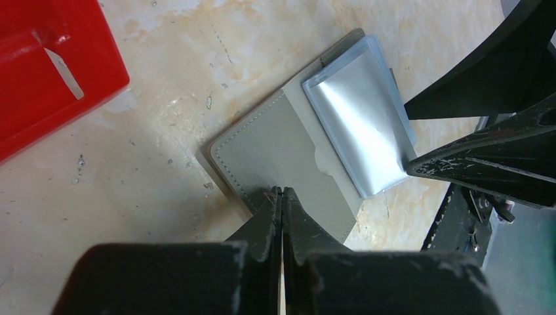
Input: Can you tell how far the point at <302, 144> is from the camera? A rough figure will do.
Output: Around 17 cm.
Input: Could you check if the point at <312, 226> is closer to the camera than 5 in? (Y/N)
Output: Y
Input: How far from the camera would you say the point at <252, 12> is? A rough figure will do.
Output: Somewhere near 16 cm.
